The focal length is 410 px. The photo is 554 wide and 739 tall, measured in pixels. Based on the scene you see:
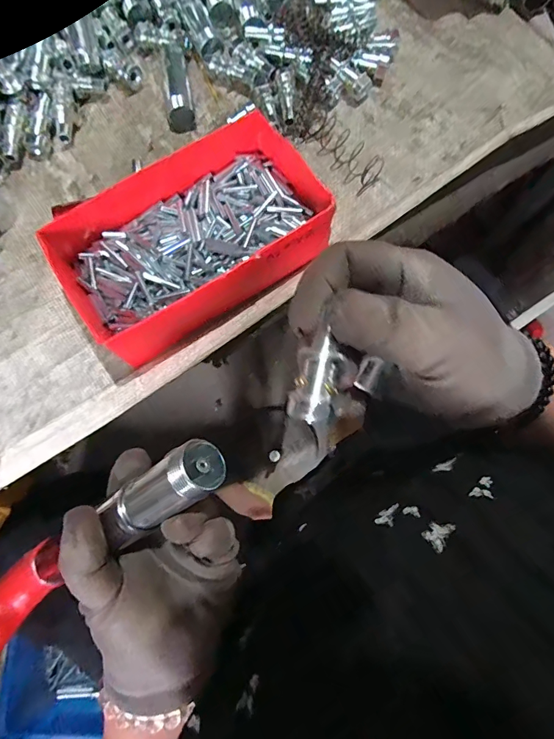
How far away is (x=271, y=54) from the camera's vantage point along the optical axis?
14.73 inches

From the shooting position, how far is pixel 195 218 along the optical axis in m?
0.325

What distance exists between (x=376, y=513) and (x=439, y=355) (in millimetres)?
133

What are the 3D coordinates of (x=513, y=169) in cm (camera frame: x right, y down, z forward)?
(21.0, -17.8, 36.4)

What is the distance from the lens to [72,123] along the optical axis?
36.1 centimetres

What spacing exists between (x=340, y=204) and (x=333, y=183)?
2.2cm

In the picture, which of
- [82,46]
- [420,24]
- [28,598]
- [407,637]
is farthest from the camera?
[420,24]

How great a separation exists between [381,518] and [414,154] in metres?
0.305

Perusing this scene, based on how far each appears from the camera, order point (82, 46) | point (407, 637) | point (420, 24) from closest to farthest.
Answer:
point (407, 637) < point (82, 46) < point (420, 24)

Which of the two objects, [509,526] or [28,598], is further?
[28,598]

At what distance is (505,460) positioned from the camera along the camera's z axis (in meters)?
0.244

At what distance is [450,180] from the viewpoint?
0.343 m

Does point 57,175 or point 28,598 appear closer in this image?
point 28,598

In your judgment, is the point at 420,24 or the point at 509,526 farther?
the point at 420,24

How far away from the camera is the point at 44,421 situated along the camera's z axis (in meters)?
0.310

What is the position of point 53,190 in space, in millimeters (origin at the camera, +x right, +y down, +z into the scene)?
(-197, -157, 361)

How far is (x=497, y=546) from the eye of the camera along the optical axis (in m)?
0.207

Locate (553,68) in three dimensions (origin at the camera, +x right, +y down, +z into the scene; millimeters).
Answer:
(259, -283, 384)

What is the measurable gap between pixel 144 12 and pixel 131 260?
0.878 feet

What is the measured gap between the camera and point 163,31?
14.88 inches

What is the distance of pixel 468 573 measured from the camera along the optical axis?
20.7cm

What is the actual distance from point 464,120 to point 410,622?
0.387 m

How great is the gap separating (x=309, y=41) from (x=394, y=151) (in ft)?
0.424
